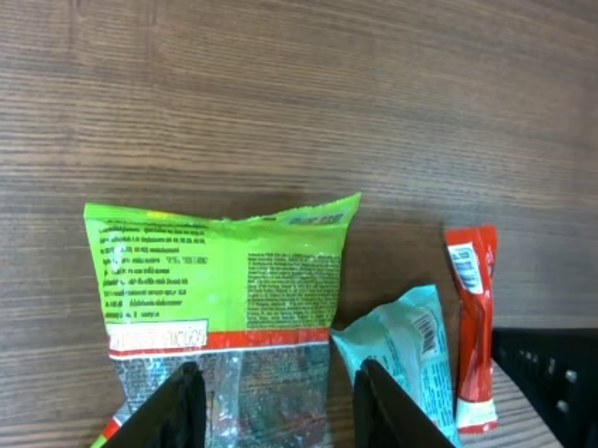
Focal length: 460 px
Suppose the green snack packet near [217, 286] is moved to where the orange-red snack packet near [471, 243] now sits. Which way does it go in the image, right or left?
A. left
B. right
B

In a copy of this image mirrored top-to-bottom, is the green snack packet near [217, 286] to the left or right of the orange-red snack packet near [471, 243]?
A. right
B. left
B

